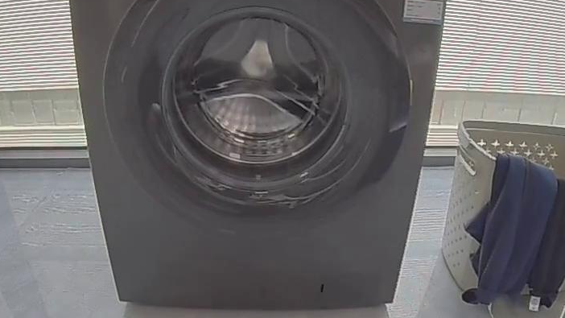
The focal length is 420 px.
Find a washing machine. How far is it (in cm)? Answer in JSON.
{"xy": [256, 4], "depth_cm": 59.2}
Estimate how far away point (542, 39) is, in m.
1.434
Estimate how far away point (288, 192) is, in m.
0.714
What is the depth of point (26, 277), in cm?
90.3
